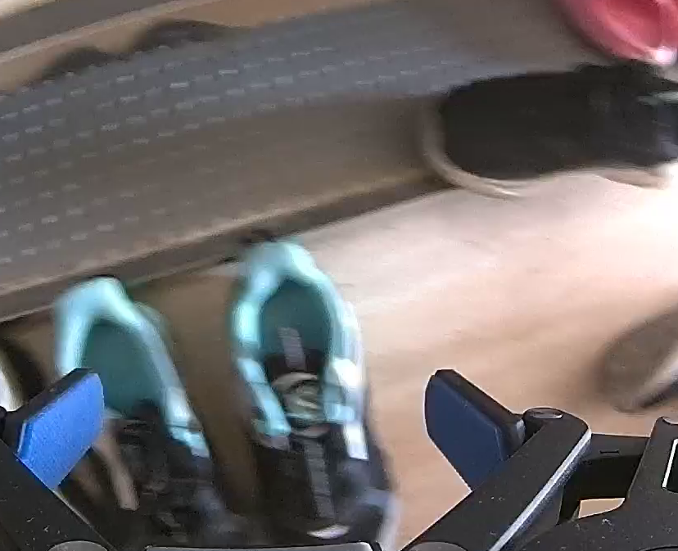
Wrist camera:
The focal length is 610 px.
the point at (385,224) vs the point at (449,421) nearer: The point at (449,421)
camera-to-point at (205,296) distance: 0.437 m
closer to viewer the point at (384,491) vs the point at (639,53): The point at (384,491)
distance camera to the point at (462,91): 0.418 m
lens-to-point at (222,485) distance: 0.388 m
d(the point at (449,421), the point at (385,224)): 0.353 m
